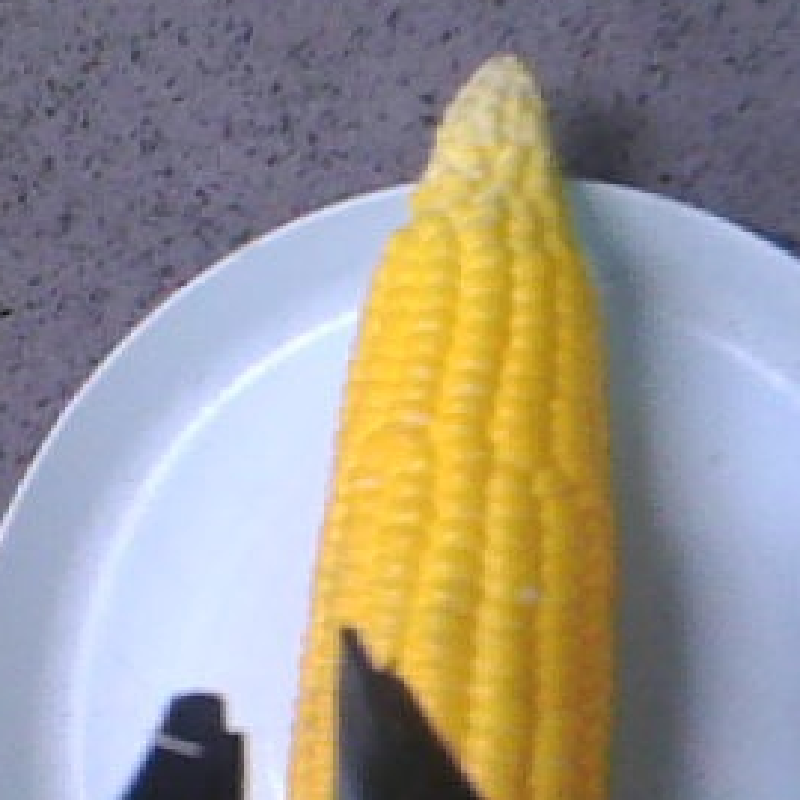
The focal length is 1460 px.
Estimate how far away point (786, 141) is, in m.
0.255
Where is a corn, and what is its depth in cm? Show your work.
Position in the image: (465, 557)
Opposite edges: (317, 594), (610, 620)
Size in the image = sqrt((610 - 317)**2 + (620 - 594)**2) = 294 px
Actual size ~ 4.4 cm
Distance from the camera = focal length * actual size / size in the image = 1460 * 4.4 / 294 = 21.9 cm
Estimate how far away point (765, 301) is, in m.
0.233
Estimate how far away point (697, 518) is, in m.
0.243
